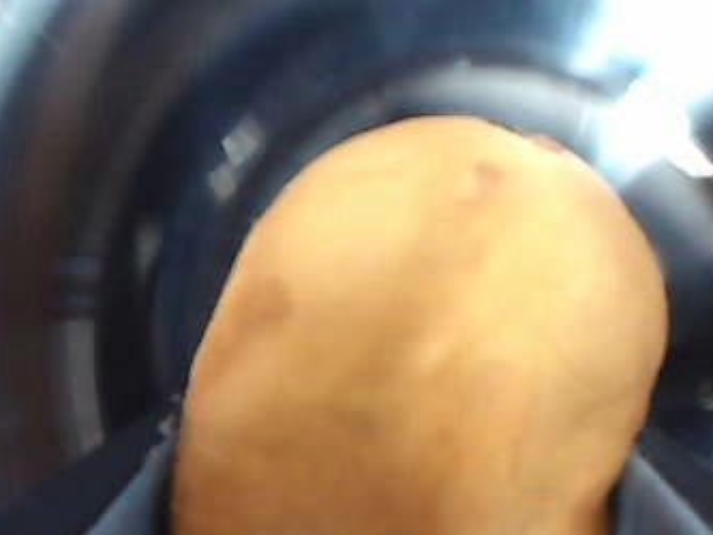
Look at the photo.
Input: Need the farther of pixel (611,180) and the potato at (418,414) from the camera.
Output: Pixel (611,180).
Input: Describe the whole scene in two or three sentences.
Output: A large, rounded, yellowish-tan object that looks like a potato, with a few brownish marks, fills the middle of the view. Grey parts that look like gripper fingers show at the bottom corners on either side of it. Behind it is a blurry, dark, curved shape, with a bright glare at the upper right.
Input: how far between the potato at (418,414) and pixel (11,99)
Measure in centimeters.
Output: 11.9 cm.
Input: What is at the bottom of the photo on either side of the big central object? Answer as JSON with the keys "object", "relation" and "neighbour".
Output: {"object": "grey gripper fingers", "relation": "next to", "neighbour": "rounded yellowish-tan object"}
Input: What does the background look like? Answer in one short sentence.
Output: It is dark, shiny and blurred, with curved bands and bright reflections.
